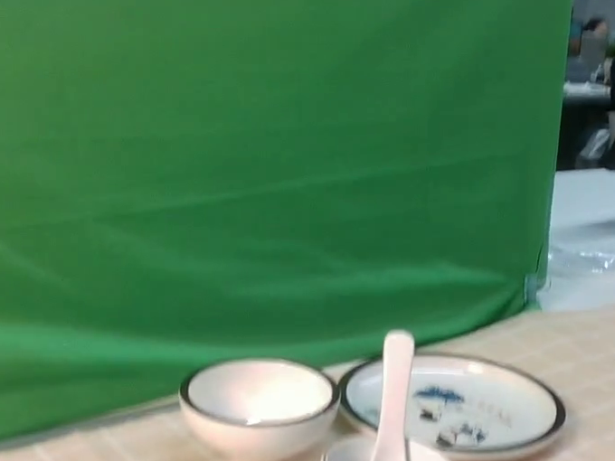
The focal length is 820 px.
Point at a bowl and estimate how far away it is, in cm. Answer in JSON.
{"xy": [257, 401], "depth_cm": 62.2}
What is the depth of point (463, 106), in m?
0.77
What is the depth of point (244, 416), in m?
0.61
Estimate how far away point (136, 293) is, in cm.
63.9
